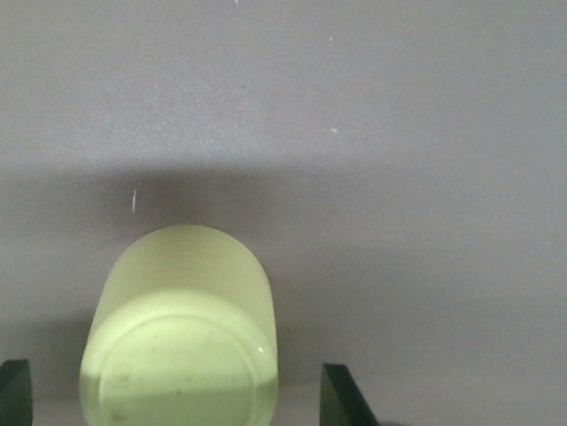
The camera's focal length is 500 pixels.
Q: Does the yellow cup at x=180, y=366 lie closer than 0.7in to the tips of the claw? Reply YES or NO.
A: NO
